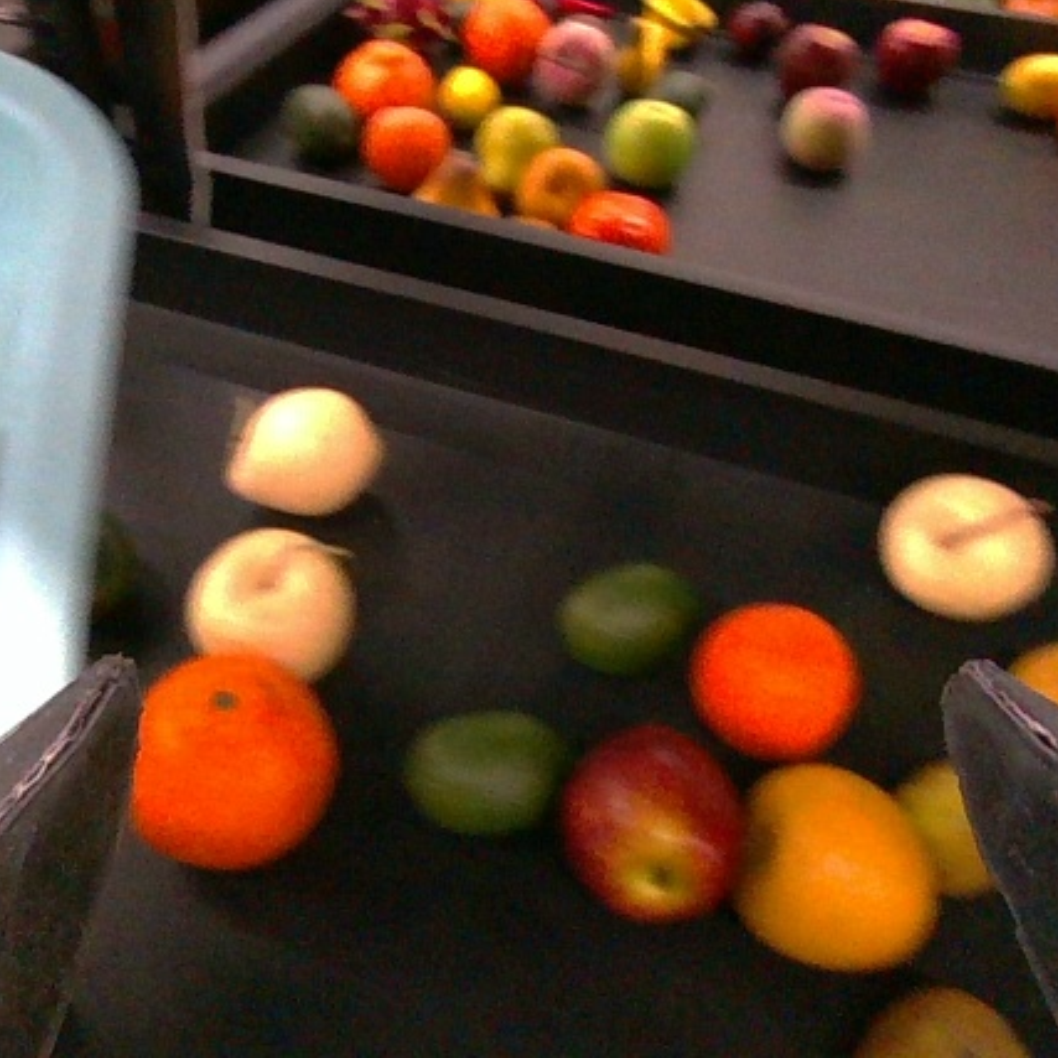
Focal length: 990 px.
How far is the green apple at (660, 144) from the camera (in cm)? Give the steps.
True span ≈ 8.6 cm
Edge pixels: (603, 144), (695, 144)
Apparent span = 695 − 603 = 92 px
Depth = focal length × true span / apparent span = 990 × 8.6 / 92 = 92.5 cm
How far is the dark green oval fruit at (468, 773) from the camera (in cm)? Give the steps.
True span ≈ 7.6 cm
Edge pixels: (405, 773), (563, 773)
Apparent span = 563 − 405 = 158 px
Depth = focal length × true span / apparent span = 990 × 7.6 / 158 = 47.6 cm
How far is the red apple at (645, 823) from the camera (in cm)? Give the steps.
True span ≈ 8.0 cm
Edge pixels: (561, 823), (742, 823)
Apparent span = 742 − 561 = 181 px
Depth = focal length × true span / apparent span = 990 × 8.0 / 181 = 43.8 cm
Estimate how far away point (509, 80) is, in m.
1.017
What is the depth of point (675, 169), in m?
0.934
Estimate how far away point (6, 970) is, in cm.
7.6
